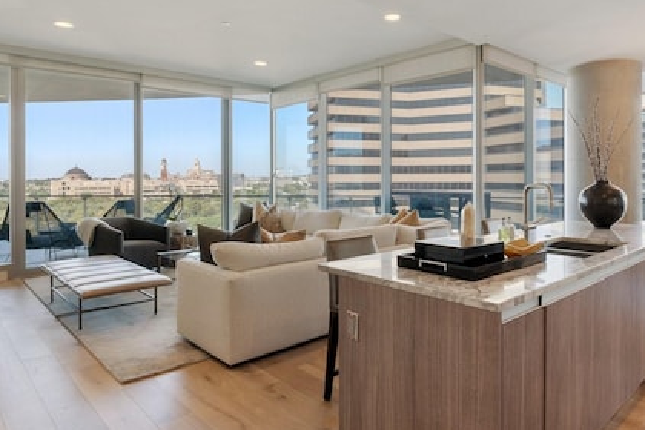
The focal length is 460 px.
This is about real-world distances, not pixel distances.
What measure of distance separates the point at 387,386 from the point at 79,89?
21.1ft

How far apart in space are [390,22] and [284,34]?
1.26 metres

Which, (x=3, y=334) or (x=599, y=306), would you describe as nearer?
(x=599, y=306)

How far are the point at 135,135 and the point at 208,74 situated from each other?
4.65ft

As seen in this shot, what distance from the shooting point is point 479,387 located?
4.81 ft

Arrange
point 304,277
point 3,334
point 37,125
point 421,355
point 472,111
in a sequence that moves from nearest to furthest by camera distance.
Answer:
point 421,355, point 304,277, point 3,334, point 472,111, point 37,125

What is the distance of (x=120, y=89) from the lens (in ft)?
22.4

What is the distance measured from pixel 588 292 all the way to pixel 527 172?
4348 mm

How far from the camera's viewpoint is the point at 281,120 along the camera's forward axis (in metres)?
8.23

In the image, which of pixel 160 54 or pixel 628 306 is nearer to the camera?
pixel 628 306

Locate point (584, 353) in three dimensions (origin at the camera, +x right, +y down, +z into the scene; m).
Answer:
(1.07, 0.56, 1.84)

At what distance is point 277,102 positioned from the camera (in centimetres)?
819

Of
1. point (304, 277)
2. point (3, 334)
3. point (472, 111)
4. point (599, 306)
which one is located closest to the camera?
point (599, 306)

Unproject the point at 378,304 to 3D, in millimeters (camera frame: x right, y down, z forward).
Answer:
(222, 339, 1791)

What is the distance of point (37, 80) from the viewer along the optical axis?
20.4 feet

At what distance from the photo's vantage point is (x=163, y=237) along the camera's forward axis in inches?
252

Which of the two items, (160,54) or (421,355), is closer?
(421,355)

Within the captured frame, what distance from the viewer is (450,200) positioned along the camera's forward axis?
228 inches

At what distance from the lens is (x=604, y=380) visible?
2.01m

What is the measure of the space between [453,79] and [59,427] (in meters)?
4.94

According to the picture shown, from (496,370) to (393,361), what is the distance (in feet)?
1.42

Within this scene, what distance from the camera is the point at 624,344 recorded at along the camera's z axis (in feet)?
7.17

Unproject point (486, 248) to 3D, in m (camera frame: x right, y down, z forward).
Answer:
(0.64, 0.13, 1.75)
